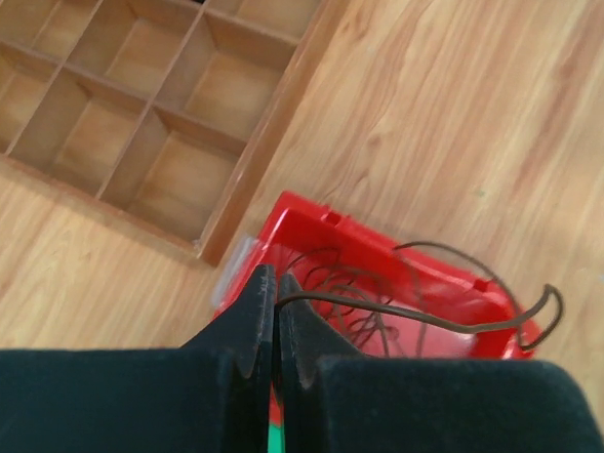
Please estimate how far the spot at pixel (279, 151) lies from the spot at pixel (346, 193).
(a) 3cm
(b) 6cm
(c) 12cm
(d) 24cm
b

Which is closer to where the photo was taken from, the spot at pixel (339, 19) or the spot at pixel (506, 300)?
(a) the spot at pixel (506, 300)
(b) the spot at pixel (339, 19)
a

Measure the straight-line distance from the spot at pixel (483, 205) to the spot at pixel (506, 300).
(a) 22cm
(b) 11cm
b

How far into the scene is the spot at pixel (279, 151), counting from the camera?
(a) 18cm
(b) 50cm
(c) 25cm
(d) 36cm
d

Ranking the spot at pixel (138, 32) and the spot at pixel (484, 396) by distance from the camera, which comes out farther?
(a) the spot at pixel (484, 396)
(b) the spot at pixel (138, 32)
b

Where along the depth axis is the spot at pixel (346, 193), counting from the camera?
(a) 34cm
(b) 17cm
a

Estimate how far from the lens the spot at pixel (483, 205) is.
(a) 156cm
(b) 335cm
(c) 72cm
(d) 33cm
d

